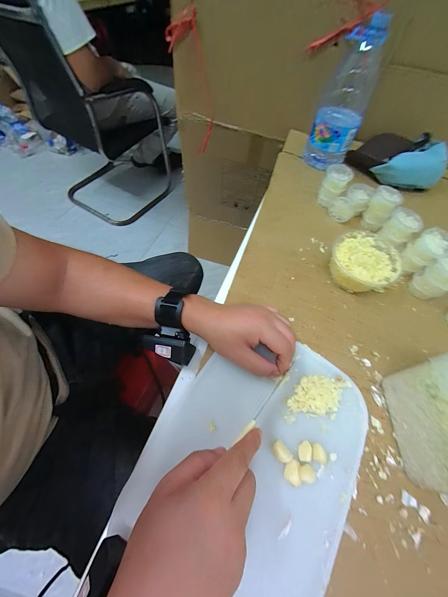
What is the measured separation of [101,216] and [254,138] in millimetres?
1036

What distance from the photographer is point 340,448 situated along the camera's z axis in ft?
0.876

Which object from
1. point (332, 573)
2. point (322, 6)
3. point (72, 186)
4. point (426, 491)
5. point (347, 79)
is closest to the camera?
point (332, 573)

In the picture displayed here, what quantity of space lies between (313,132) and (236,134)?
0.884 feet

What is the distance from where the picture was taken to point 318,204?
0.500 meters

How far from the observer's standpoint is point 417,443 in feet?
0.830

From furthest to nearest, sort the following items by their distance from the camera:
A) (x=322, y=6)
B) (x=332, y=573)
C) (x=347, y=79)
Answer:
1. (x=322, y=6)
2. (x=347, y=79)
3. (x=332, y=573)

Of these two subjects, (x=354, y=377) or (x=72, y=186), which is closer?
(x=354, y=377)

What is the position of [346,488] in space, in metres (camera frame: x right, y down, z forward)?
(0.136, 0.210, 0.249)

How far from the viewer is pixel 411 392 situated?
26.6cm

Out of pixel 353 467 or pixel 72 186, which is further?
pixel 72 186

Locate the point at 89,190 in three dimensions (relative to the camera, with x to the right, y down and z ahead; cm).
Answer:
(-84.4, -67.7, 141.6)

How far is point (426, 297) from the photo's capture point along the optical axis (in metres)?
0.388

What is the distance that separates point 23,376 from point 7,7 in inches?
41.91

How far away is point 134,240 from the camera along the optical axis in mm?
1365

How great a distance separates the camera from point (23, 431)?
26.5 cm

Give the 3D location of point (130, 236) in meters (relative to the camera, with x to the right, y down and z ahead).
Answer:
(-0.563, -0.373, 1.363)

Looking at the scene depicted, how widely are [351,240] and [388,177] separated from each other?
0.966ft

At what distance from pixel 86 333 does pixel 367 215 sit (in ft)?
1.967

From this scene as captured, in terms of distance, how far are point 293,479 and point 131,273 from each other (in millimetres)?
309

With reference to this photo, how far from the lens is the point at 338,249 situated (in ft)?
1.221

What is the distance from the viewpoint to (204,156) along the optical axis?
780mm

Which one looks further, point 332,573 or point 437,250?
point 437,250
